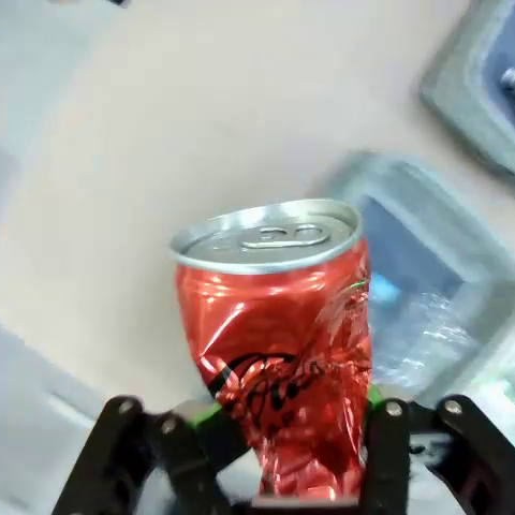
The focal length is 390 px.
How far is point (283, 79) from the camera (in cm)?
32.8
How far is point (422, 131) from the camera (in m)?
0.351
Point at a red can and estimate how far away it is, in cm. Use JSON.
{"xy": [280, 343], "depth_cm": 9.9}
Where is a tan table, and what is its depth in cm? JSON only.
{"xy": [208, 141], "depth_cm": 33.8}
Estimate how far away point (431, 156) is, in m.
0.360
